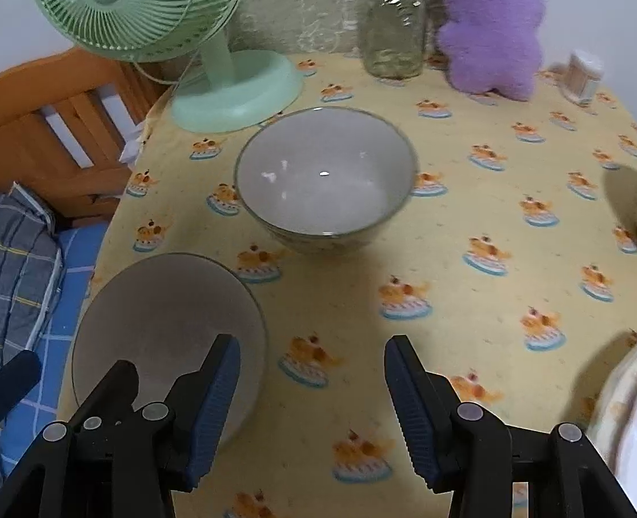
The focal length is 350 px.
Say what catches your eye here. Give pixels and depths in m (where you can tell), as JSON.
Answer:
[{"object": "glass jar", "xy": [394, 23]}, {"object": "purple plush toy", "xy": [491, 12], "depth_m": 0.288}, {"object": "small white container", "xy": [583, 75], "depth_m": 0.329}]

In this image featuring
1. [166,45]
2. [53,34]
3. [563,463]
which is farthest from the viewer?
[53,34]

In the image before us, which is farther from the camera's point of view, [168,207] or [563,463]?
[168,207]

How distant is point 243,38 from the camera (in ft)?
1.416

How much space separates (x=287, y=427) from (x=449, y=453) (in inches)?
6.66

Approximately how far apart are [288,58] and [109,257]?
0.355m

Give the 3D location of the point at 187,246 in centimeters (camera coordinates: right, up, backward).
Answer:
(-11.3, 1.1, -28.9)

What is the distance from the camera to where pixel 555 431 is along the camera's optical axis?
0.207ft

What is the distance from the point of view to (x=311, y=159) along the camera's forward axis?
27.5cm

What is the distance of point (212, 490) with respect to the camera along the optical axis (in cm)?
19.2

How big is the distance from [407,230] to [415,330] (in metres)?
0.085

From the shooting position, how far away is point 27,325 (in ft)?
1.826

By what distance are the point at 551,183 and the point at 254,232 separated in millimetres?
296

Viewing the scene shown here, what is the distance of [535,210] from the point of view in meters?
0.282

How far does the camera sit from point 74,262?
65.4 cm

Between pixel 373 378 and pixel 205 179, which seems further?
pixel 205 179

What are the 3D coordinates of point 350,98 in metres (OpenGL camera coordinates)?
(0.038, 0.185, -0.376)

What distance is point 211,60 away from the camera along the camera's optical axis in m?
0.350
